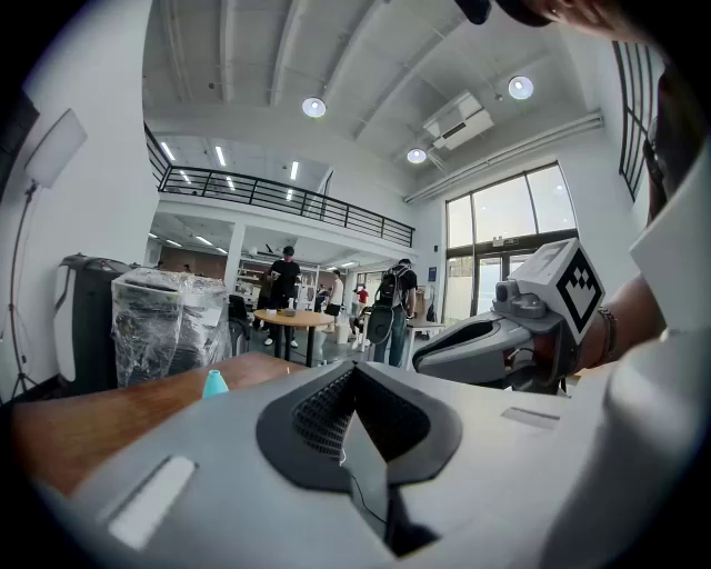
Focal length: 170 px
Point x=380, y=211 lies at roughly 4.89 metres from the camera.
From the look of it, point x=397, y=216 is 5.14 metres from the camera.
The vector from point x=397, y=216 to point x=328, y=129 has a length of 3.33 metres.
Relative to the camera, point x=328, y=129 sits at a depth of 3.75 metres.
The distance between the lens and point x=450, y=237 is 4.56 metres.
In camera coordinates, point x=324, y=355 has a depth of 2.71 metres.
Going straight from point x=450, y=237 to point x=262, y=165 covers 5.79 metres.
The depth at point x=493, y=199 is 3.39 metres.
